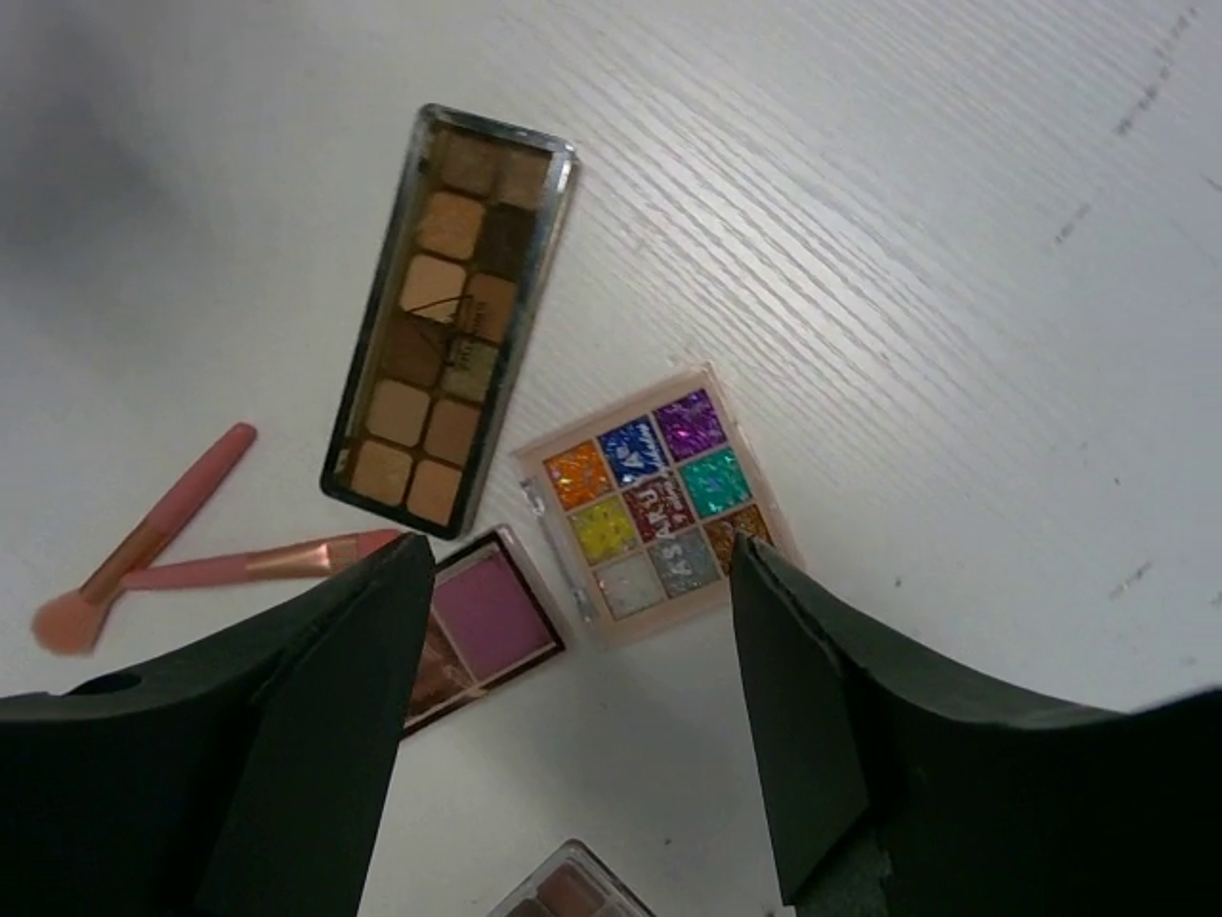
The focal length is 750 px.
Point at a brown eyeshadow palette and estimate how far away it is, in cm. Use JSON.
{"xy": [485, 182], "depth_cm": 23.3}
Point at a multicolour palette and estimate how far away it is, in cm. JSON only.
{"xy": [642, 491], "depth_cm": 23.3}
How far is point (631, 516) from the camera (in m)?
0.235
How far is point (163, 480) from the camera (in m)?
0.268
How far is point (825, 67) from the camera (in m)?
0.218
